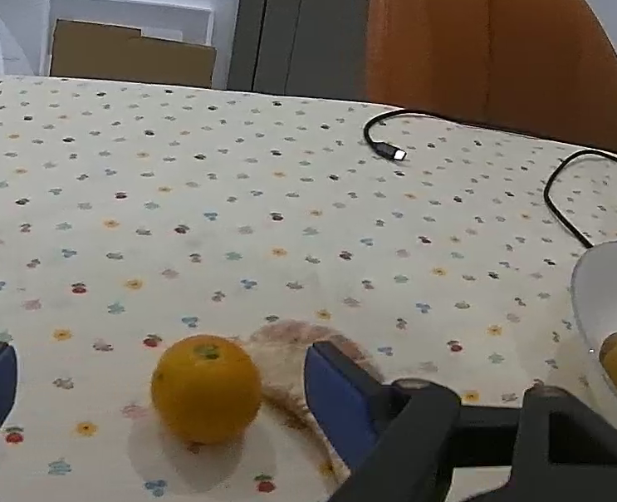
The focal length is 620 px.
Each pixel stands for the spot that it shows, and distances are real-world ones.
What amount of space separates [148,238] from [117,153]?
3.80 inches

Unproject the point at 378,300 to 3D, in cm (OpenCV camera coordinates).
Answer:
(3.5, 2.5, 30.8)

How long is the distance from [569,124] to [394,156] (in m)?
0.435

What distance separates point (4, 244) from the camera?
275 millimetres

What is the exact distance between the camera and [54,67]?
153.4 cm

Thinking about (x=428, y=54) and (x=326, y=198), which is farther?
(x=428, y=54)

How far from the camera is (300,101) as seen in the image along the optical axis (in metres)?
0.512

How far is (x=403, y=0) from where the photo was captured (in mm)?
581

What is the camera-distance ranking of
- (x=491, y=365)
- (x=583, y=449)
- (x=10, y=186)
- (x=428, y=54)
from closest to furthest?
(x=583, y=449)
(x=491, y=365)
(x=10, y=186)
(x=428, y=54)

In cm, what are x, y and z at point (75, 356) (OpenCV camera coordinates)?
(-9.1, 4.3, 23.1)

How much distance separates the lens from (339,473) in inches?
8.33

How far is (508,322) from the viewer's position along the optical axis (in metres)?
0.312

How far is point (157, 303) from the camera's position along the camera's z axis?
269 millimetres

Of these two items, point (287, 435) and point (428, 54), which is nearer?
point (287, 435)

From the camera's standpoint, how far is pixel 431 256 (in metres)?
0.350

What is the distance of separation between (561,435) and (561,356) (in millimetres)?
224

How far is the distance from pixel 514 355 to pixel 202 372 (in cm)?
16.5

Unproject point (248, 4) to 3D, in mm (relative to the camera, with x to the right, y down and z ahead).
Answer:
(-143, -660, 1568)

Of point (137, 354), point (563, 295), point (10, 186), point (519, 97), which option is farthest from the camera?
point (519, 97)

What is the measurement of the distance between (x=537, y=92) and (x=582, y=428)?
74.2 centimetres

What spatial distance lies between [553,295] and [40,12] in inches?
63.14

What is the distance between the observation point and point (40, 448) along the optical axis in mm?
191
